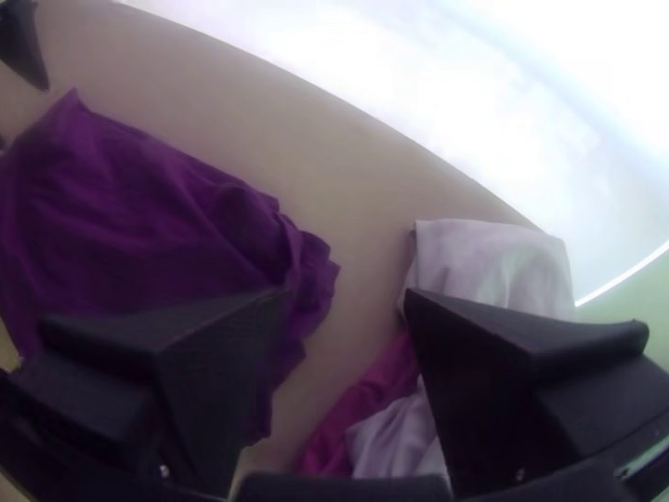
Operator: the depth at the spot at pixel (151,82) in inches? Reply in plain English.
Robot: It's 11.4 inches away.
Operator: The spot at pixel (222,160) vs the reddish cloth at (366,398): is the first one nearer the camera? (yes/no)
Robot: No
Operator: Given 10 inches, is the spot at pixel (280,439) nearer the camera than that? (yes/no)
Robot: Yes
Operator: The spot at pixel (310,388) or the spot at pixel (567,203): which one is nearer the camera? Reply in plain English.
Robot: It looks like the spot at pixel (310,388) is nearer.
